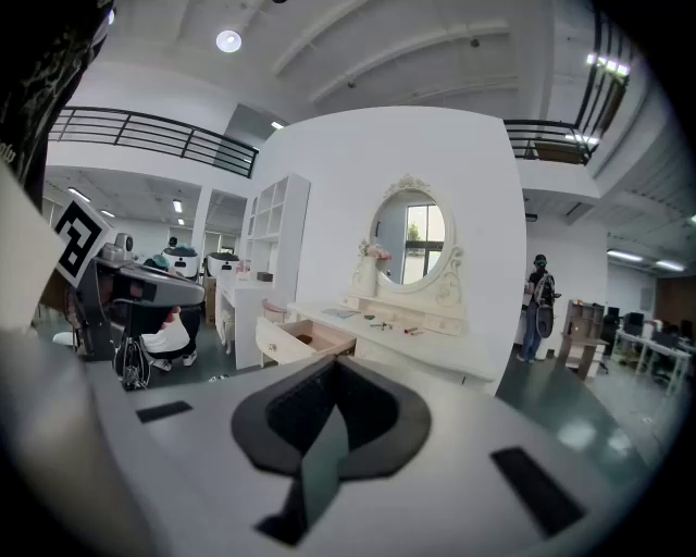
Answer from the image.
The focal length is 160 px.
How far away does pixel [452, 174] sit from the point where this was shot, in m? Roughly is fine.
0.72 m
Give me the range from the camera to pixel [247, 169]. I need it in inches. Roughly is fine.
115 in
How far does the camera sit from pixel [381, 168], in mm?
1014 mm
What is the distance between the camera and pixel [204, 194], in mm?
2324 mm
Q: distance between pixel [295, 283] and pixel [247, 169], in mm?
3189 mm
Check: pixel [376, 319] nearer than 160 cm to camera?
yes
